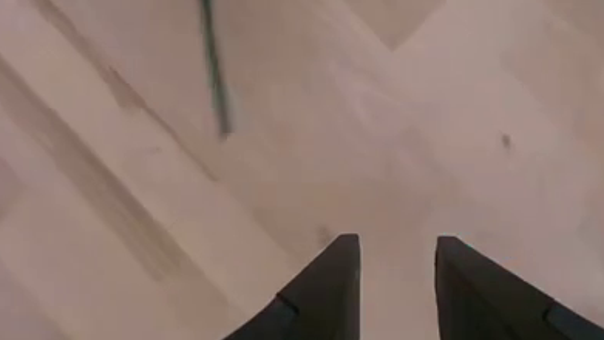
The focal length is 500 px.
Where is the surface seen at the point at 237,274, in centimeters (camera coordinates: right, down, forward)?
(-4.1, 6.7, 32.9)

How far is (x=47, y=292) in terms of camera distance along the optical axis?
1.116ft

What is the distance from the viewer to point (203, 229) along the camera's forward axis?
0.332 meters

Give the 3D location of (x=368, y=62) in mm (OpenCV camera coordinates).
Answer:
(44, -70, 324)

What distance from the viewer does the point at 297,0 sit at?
12.98 inches

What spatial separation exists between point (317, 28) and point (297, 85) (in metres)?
0.040

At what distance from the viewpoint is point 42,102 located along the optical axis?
0.344m

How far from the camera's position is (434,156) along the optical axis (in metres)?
0.319

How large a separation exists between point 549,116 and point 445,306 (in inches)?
10.35

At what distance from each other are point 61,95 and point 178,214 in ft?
0.362

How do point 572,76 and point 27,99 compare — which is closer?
point 572,76

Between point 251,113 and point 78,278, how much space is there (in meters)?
0.155

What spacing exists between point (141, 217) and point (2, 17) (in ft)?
0.532

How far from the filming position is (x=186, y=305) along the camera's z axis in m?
0.331

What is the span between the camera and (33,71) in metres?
0.346

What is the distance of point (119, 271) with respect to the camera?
1.103ft

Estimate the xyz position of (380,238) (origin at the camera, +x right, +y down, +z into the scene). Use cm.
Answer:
(5.2, 4.4, 32.1)

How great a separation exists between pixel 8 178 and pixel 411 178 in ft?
0.863

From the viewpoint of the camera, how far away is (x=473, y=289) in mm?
77
